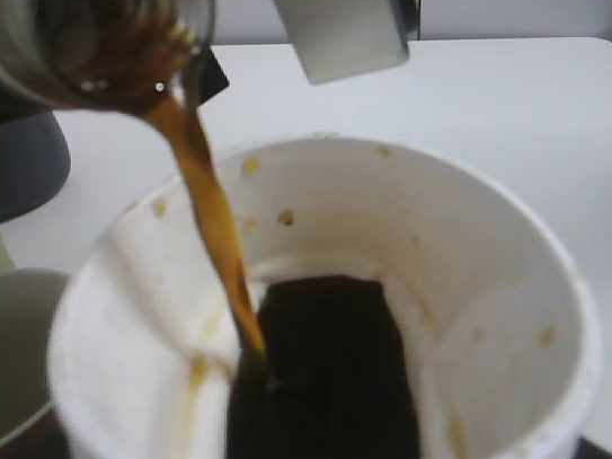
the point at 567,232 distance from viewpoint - 33.8 cm
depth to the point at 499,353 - 8.3 cm
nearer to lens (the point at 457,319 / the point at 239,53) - The point at 457,319
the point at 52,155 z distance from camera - 38.4 cm
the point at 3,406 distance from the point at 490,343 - 19.5 cm
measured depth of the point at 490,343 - 8.6 cm
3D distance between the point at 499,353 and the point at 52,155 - 37.1 cm
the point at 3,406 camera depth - 21.2 cm
